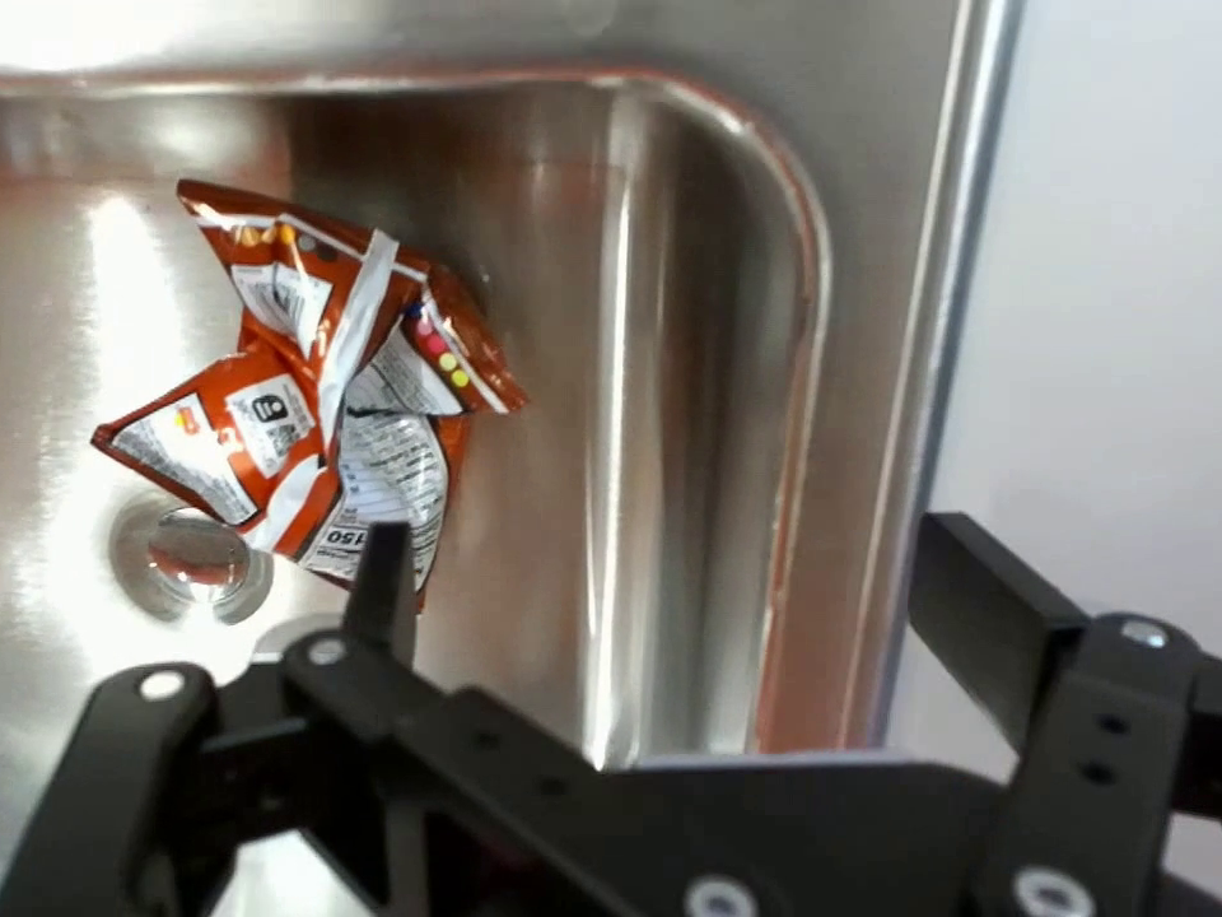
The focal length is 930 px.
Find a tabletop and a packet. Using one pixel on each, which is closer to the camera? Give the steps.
Tabletop: at (1102, 357), depth ≈ 21.2 cm
Packet: at (326, 395), depth ≈ 27.0 cm
Compare the depths: 21.2 < 27.0
Closer: tabletop
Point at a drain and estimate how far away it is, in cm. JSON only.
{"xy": [189, 568], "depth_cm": 38.9}
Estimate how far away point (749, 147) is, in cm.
20.2
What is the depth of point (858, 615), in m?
0.24
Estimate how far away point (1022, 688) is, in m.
0.13
